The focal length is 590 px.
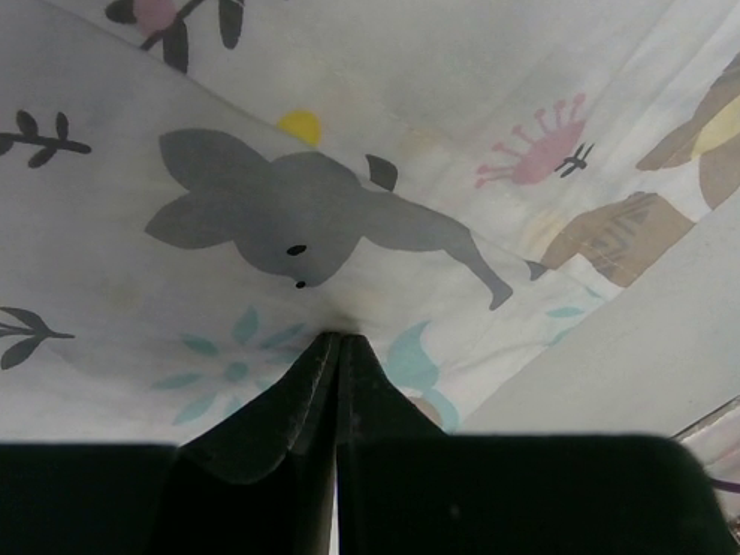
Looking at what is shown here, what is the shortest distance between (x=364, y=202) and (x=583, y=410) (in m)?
0.18

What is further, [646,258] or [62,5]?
[646,258]

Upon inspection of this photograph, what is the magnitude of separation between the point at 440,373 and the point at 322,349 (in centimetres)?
6.0

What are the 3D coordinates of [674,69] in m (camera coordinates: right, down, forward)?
(0.064, -0.043, 0.121)

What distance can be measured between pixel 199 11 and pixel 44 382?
86 mm

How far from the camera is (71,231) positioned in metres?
0.10

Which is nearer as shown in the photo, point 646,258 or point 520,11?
point 520,11

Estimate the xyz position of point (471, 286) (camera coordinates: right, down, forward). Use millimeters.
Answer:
(26, 2, 152)

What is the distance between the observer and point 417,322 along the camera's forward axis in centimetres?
15.5

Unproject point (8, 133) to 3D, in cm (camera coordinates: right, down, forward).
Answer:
(-5.3, -2.1, 8.4)

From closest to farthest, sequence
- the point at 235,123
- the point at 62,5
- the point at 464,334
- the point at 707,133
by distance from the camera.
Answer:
the point at 62,5
the point at 235,123
the point at 707,133
the point at 464,334

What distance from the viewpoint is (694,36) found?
0.384ft

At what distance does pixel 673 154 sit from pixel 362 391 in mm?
99

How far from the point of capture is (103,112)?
8.7 centimetres

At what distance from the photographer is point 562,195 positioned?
13.9cm

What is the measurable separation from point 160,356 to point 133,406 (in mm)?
19

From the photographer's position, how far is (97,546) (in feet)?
0.10

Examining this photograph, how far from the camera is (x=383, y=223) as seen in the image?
124 millimetres

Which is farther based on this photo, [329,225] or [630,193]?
[630,193]

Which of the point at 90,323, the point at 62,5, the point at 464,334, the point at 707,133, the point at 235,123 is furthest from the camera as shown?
the point at 464,334

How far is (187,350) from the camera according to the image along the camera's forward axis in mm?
132

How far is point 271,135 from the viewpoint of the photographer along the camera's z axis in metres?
0.10
